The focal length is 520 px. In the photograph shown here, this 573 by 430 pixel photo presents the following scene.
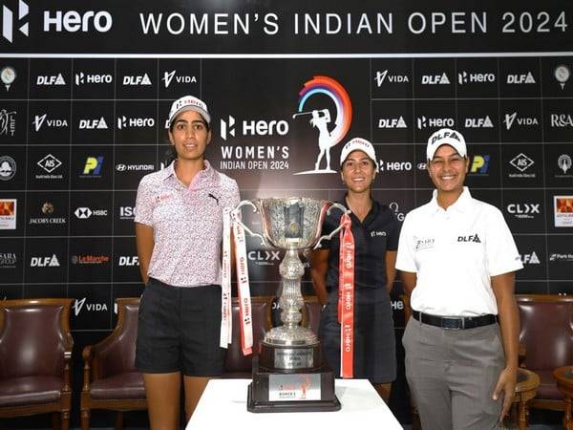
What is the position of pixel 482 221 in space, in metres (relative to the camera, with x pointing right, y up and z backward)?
(0.67, -0.02, -1.79)

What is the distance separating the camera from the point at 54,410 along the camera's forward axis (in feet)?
9.77

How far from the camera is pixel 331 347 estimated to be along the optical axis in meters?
2.17

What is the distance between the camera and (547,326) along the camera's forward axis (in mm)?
3422

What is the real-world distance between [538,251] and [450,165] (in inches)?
89.7

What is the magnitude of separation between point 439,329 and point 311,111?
2.32 meters

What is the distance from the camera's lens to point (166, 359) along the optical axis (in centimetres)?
191

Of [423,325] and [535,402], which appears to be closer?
[423,325]

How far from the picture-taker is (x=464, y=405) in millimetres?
1736

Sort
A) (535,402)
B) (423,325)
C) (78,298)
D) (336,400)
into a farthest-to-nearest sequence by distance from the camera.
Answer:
(78,298) → (535,402) → (423,325) → (336,400)

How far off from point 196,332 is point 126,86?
2433 millimetres

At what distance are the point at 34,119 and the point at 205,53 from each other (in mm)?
1317

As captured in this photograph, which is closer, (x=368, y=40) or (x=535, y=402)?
(x=535, y=402)

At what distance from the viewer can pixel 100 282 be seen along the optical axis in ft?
12.1

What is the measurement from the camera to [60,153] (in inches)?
147

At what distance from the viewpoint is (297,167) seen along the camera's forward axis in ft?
12.3

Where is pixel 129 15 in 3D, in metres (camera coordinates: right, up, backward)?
(-1.14, 1.45, -3.79)

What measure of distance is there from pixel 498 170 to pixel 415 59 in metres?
1.00

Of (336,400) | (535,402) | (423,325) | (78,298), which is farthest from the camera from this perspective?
(78,298)

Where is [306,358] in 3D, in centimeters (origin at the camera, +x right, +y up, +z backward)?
(5, -38, -139)

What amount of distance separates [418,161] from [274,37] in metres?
1.38

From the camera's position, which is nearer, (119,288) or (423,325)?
(423,325)

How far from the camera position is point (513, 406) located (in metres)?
3.02
